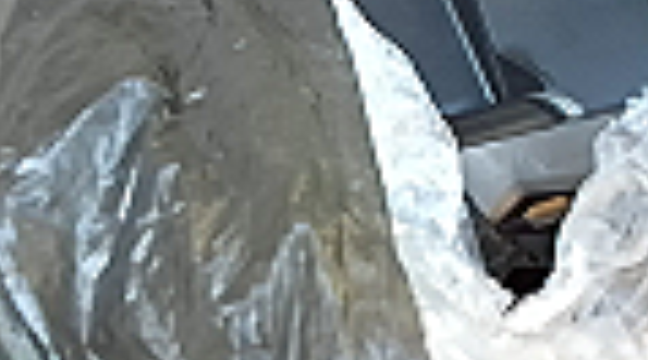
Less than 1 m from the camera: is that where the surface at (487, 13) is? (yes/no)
yes

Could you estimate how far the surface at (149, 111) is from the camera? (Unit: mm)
It's 138 mm away.

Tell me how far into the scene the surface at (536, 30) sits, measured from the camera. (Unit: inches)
19.7 in or so.

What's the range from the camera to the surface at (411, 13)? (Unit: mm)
Roughly 507 mm.

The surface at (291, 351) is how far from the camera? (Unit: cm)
About 11.5 cm from the camera.

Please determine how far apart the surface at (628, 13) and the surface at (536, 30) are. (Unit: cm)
12.7 cm or so.

